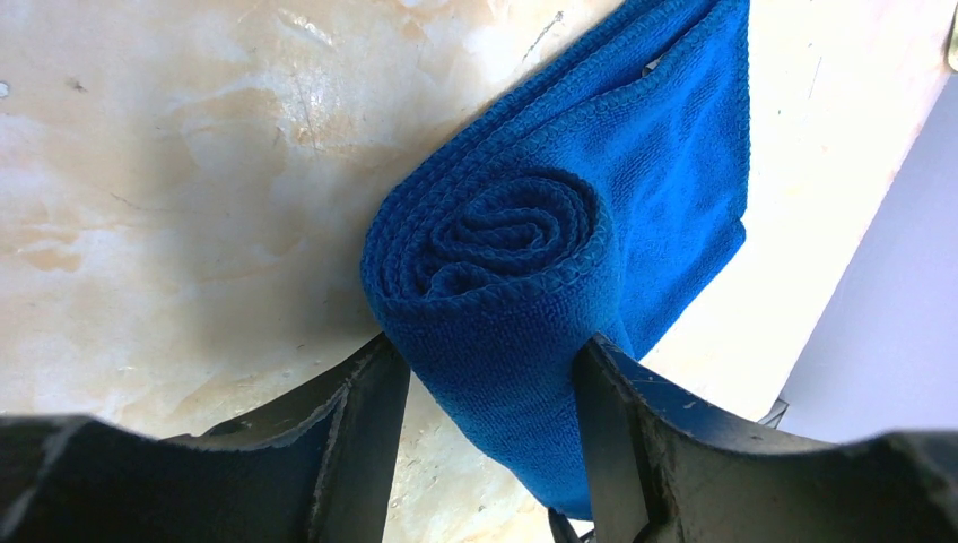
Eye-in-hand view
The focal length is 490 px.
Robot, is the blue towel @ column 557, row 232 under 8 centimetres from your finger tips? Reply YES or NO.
YES
